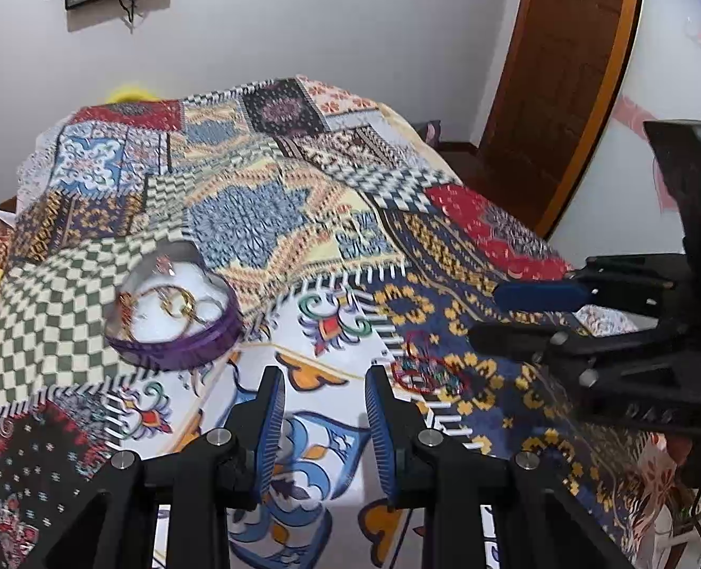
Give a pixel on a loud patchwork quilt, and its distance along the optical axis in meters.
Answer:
(303, 207), 0.299 meters

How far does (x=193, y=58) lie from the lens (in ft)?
3.12

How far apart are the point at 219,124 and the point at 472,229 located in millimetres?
547

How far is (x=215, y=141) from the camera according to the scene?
53.0 centimetres

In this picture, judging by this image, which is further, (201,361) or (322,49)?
(322,49)

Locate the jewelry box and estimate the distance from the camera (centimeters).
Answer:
(174,308), 20.6 centimeters

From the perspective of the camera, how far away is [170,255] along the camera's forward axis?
232 mm

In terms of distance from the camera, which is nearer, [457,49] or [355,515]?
[355,515]

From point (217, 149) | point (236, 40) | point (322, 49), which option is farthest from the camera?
point (322, 49)

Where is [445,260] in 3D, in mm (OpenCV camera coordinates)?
(86, -22, 283)

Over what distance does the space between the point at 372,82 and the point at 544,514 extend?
1764 mm

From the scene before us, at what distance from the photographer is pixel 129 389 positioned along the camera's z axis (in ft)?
0.60

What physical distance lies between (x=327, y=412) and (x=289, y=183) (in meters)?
0.25

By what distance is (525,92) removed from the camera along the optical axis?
58.76 inches

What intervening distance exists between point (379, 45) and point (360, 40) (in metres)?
0.11

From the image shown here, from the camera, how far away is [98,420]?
0.16 meters

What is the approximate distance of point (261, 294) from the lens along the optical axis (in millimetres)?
242

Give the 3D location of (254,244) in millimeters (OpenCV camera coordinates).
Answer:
(-84, -36, 276)

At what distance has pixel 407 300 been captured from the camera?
0.23m

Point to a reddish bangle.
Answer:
(425,366)
